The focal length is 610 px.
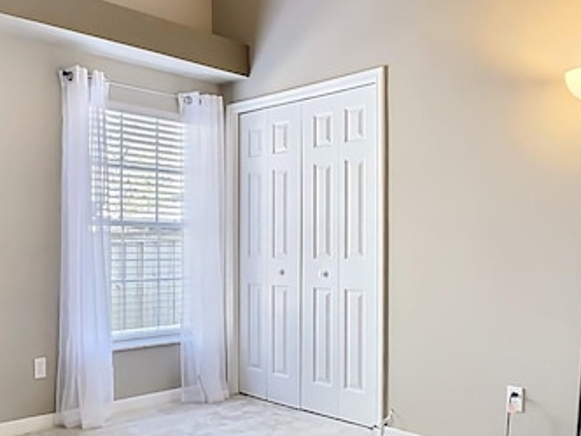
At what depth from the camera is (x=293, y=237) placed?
429cm

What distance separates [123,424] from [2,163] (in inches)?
70.4

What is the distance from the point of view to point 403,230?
370cm

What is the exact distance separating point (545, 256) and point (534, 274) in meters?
0.10

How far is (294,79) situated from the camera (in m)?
4.29

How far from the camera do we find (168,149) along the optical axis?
4.42 metres

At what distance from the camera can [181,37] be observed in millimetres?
4147

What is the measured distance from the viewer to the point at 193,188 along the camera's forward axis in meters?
4.42

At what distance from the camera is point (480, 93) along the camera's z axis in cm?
342

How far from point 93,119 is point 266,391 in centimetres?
228

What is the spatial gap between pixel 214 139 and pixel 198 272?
989 mm

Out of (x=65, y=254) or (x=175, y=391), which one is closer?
(x=65, y=254)

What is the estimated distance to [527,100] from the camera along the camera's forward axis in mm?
3250

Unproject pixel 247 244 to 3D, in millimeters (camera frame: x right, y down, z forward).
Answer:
(-335, 202, 4623)

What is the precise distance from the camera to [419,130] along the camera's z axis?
12.0 ft

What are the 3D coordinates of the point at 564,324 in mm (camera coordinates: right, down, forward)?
(1307, 520, 3079)

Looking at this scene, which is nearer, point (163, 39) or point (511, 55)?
point (511, 55)

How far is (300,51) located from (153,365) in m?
2.43

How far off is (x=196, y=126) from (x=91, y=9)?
44.4 inches

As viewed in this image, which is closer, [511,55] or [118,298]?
[511,55]

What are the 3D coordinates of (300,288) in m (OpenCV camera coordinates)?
(0.06, 0.49, 4.25)
